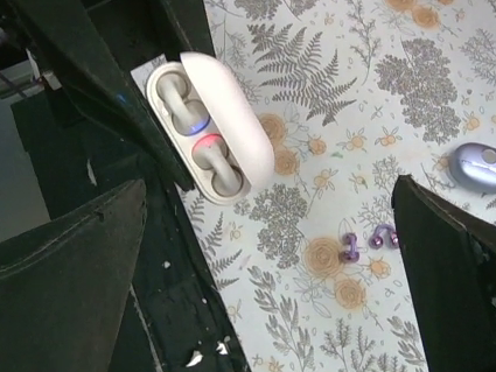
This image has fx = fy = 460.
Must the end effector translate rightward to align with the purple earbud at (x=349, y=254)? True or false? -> True
